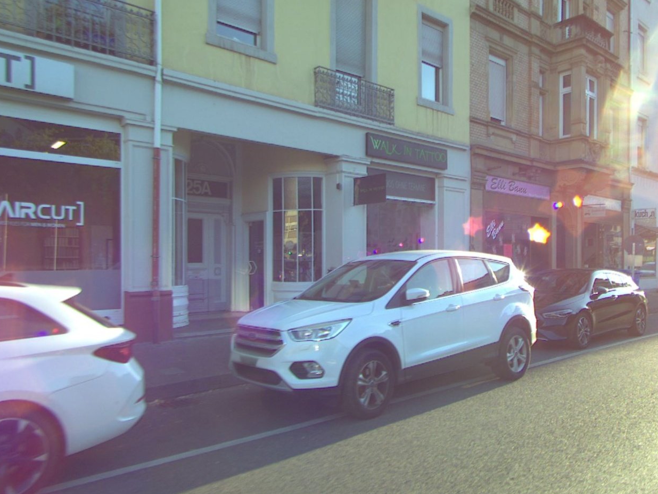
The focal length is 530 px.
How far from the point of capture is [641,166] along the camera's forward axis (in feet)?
74.9

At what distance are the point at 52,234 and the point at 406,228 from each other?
9644 millimetres

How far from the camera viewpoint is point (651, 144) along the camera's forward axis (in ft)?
78.6

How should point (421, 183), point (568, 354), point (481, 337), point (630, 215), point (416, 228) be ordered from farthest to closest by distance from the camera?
point (630, 215) > point (416, 228) > point (421, 183) > point (568, 354) > point (481, 337)

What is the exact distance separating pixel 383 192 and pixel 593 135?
898cm

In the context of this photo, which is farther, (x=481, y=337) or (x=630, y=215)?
(x=630, y=215)

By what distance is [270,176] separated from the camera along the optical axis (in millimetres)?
12329

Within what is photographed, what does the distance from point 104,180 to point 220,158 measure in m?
4.41

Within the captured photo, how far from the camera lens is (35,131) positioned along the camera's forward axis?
31.9 ft

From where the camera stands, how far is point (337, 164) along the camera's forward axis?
11.9 meters

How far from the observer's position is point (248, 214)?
1292 cm

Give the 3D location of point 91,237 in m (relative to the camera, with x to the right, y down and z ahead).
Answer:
(-5.77, -0.21, 12.74)

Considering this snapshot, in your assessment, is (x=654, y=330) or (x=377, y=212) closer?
(x=654, y=330)

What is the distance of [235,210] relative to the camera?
13126 millimetres

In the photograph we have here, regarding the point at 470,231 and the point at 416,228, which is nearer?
the point at 470,231

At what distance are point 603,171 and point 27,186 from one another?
58.2 feet

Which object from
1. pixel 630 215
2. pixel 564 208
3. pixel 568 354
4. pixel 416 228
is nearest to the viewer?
pixel 568 354

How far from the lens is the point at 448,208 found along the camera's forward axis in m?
14.3

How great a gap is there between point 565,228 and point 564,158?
2.47 meters

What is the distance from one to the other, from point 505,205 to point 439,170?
301 centimetres

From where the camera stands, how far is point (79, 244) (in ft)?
42.1

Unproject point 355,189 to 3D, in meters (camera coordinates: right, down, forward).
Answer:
(0.58, -1.24, 11.99)

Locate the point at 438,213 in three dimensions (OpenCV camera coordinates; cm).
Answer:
(295, -87, 1436)
